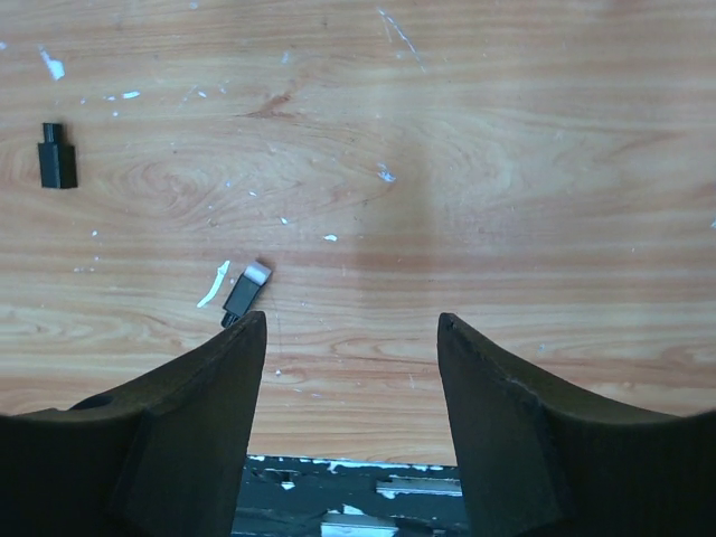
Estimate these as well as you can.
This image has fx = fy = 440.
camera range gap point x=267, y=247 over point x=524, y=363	0.133 metres.
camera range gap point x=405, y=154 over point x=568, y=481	0.154 metres.
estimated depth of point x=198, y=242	0.237 metres.
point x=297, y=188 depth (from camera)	0.224 metres.
